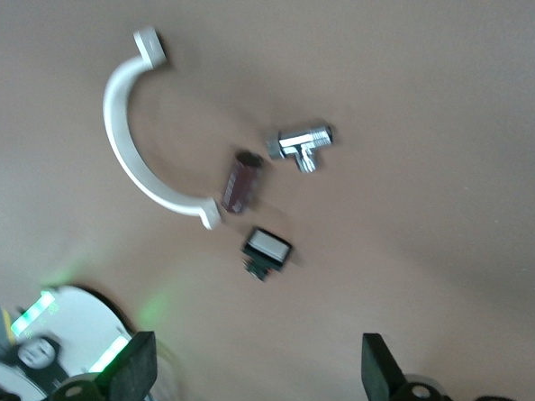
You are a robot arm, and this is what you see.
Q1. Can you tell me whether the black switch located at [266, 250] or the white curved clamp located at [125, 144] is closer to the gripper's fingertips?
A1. the black switch

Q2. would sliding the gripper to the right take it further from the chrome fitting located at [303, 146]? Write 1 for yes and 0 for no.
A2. 0

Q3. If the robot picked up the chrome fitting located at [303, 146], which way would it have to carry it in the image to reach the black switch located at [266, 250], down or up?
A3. down

